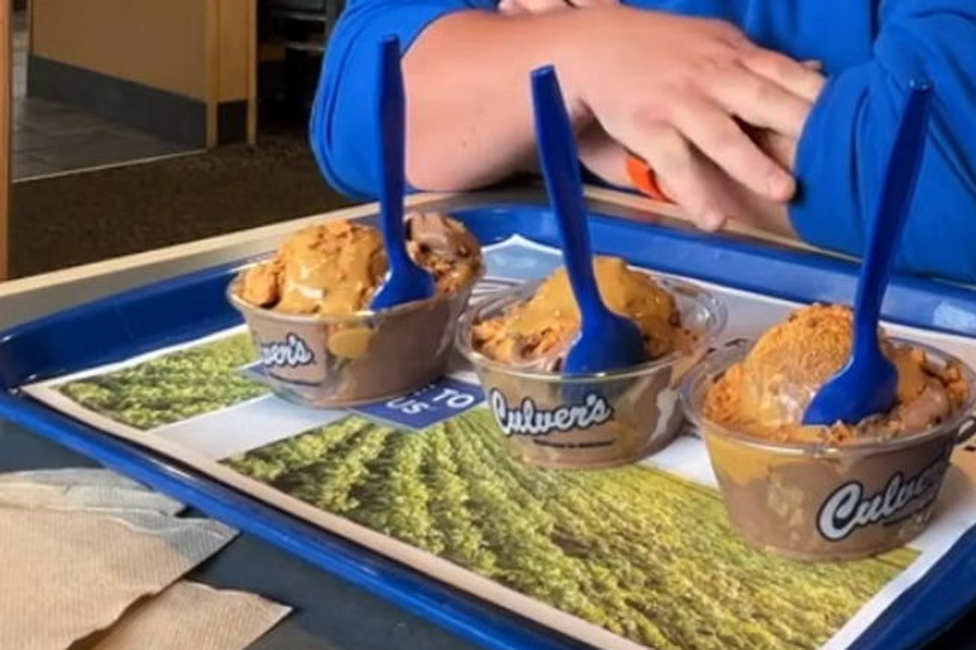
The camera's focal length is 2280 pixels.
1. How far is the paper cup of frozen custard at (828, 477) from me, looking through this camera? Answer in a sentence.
It's about 33.6 in away.
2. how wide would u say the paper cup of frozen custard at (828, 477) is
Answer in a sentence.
I'd put it at 3.4 in.
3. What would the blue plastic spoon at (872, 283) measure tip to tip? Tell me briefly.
Around 5.2 in, longest side.
